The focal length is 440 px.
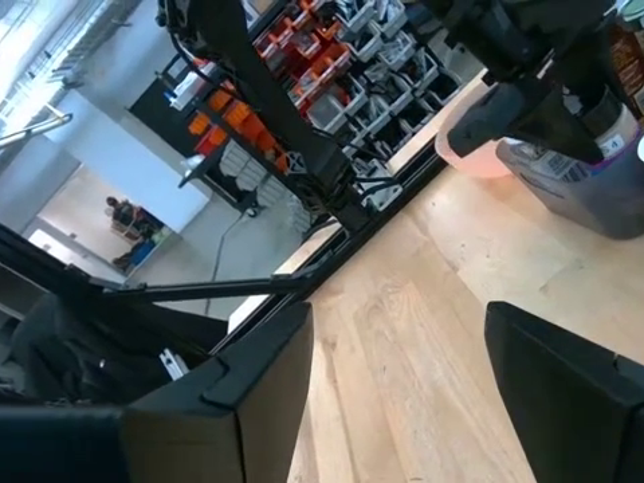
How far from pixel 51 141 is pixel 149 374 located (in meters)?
4.526

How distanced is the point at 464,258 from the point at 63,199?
5407mm

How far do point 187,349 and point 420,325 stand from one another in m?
0.432

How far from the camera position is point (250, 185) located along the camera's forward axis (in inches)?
110.39

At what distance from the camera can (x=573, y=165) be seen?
0.317m

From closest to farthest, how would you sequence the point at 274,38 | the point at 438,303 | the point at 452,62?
the point at 438,303, the point at 274,38, the point at 452,62

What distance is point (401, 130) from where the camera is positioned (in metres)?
2.262

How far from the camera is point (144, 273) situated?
5412 millimetres

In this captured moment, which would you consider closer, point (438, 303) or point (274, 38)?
point (438, 303)

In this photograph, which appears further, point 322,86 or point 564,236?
point 322,86

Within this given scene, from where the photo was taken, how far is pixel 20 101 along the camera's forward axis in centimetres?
451.4

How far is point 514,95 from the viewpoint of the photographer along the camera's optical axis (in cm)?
28.0

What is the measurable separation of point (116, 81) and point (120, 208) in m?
1.375

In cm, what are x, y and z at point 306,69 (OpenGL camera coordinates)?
(-7.2, 85.8, -217.7)

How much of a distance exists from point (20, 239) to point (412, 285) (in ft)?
1.774

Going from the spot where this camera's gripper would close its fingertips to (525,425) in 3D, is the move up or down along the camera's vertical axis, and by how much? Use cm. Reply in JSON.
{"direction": "down", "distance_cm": 1.8}

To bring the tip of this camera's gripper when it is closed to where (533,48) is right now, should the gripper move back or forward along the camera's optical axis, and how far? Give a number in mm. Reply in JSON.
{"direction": "forward", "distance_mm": 177}

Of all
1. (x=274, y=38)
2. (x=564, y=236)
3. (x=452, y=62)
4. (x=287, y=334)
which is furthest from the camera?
(x=452, y=62)

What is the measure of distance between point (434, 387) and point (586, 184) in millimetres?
219

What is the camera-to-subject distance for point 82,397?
1.269 m

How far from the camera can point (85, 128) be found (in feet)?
15.786

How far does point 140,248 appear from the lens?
5.264m

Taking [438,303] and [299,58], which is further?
[299,58]

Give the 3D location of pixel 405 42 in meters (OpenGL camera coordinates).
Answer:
(0.414, 0.974, -2.098)

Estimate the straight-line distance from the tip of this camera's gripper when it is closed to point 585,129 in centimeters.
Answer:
27.6

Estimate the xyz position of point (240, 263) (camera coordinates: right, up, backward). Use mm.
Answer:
(-699, -196, -3870)

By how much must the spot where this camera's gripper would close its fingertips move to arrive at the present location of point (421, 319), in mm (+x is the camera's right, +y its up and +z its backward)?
(91, -67, -359)
